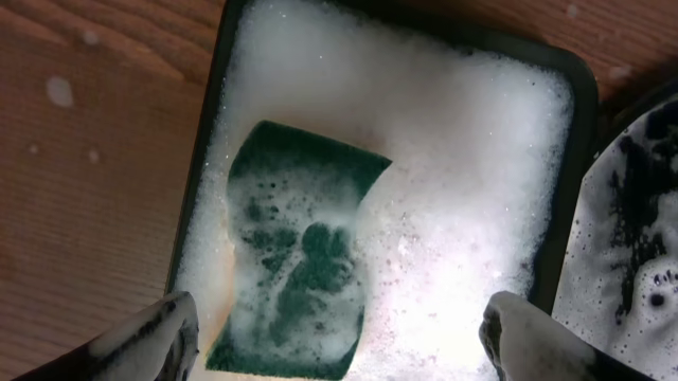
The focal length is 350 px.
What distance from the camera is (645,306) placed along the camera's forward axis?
22.5 centimetres

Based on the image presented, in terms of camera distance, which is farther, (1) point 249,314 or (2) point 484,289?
(2) point 484,289

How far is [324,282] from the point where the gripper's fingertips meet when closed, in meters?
0.071

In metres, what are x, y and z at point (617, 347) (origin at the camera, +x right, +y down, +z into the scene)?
(0.181, 0.103, 0.224)

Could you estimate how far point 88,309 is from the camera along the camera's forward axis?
187mm

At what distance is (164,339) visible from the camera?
3.16 inches

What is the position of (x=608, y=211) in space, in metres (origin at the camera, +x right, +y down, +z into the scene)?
(0.171, 0.013, 0.218)

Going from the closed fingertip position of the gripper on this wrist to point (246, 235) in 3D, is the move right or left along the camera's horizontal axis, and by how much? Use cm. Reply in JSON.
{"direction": "left", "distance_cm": 4.3}

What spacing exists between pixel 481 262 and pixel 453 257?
16 mm

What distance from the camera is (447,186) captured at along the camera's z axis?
0.605 feet

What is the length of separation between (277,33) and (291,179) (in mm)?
70

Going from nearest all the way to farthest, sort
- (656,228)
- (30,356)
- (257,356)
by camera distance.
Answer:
(257,356) → (30,356) → (656,228)

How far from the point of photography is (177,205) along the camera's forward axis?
19.1cm

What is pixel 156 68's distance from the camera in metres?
0.186

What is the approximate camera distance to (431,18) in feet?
0.545

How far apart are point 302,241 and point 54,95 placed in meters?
0.155

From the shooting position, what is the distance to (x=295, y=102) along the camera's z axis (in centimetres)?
16.8

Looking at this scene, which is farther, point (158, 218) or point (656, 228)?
point (656, 228)

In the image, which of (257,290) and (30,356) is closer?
(257,290)

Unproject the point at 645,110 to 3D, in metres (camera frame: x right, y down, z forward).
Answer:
(0.191, -0.051, 0.214)

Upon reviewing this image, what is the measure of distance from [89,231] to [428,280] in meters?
0.187

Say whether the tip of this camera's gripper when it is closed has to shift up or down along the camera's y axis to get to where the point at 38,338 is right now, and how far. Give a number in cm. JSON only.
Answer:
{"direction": "down", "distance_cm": 4.6}

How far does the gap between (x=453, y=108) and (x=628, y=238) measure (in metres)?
0.153

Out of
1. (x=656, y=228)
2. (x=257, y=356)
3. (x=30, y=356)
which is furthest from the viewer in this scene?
(x=656, y=228)

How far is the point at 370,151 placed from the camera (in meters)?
0.168

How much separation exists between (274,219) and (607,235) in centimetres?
21.1

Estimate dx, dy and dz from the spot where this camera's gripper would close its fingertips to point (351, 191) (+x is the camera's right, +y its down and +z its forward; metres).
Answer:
(0.005, -0.034, 0.070)
